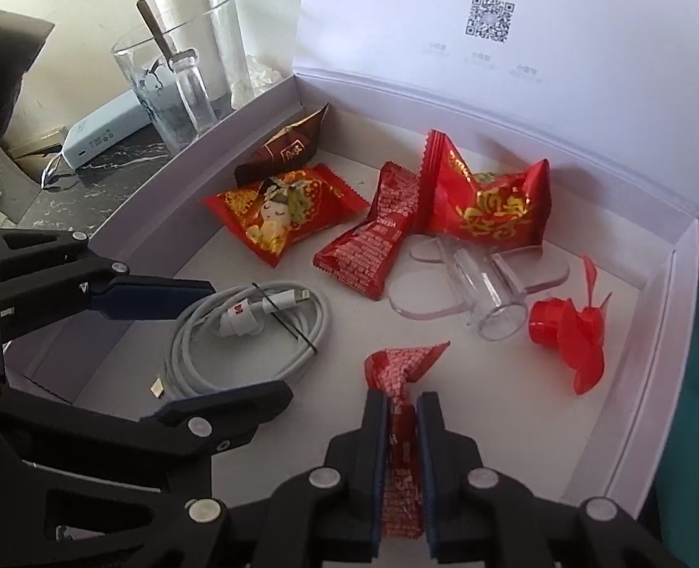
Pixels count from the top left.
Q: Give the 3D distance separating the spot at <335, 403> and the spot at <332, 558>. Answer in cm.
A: About 8.6 centimeters.
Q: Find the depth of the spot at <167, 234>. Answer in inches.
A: About 7.4 inches.
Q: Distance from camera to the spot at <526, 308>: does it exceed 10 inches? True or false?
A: False.
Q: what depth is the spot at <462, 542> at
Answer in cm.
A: About 6.1 centimeters.
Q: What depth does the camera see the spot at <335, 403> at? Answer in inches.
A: About 6.0 inches.
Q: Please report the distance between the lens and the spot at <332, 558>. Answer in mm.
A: About 66 millimeters.
